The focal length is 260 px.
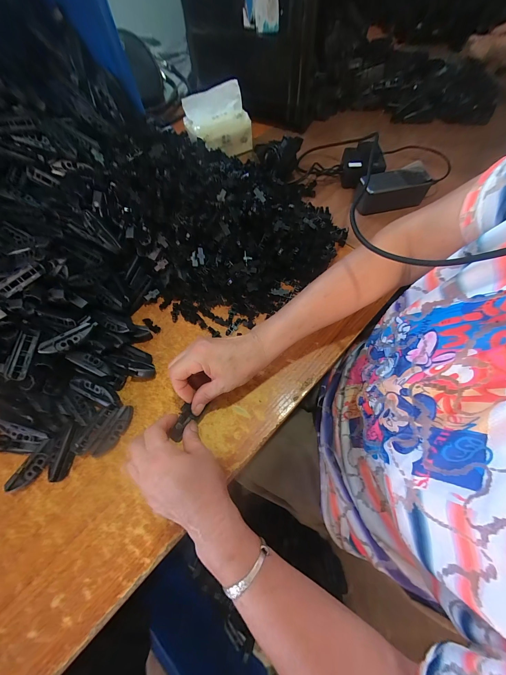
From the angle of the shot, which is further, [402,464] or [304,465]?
[304,465]

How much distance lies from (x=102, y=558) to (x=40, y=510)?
0.103 m

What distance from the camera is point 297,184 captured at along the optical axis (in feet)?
1.849

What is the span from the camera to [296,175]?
22.83 inches

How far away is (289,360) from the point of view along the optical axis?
39.6cm

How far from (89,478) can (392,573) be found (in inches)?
15.68

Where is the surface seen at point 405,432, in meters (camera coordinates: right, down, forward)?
(0.141, 0.087, 0.236)

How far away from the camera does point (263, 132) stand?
0.705 meters

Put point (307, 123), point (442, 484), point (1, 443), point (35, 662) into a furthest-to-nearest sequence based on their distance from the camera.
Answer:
point (307, 123) → point (1, 443) → point (35, 662) → point (442, 484)

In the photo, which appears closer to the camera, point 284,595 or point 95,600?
point 284,595

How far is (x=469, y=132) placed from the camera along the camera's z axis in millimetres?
670

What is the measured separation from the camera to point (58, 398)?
0.360m

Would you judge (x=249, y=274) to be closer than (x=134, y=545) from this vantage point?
No

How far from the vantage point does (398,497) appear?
0.235m

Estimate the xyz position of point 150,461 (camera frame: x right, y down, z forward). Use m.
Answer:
(-0.107, 0.130, 0.269)

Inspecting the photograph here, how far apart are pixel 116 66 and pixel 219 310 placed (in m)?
0.494

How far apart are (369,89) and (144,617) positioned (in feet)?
4.451

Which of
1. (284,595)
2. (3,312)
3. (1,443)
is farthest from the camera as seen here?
(3,312)

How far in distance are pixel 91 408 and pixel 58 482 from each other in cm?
9.6

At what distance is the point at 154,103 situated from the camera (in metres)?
0.695

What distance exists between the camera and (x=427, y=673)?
0.192 meters

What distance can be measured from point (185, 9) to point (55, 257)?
2.502ft

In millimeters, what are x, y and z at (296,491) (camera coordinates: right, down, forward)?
(66, 233, 389)
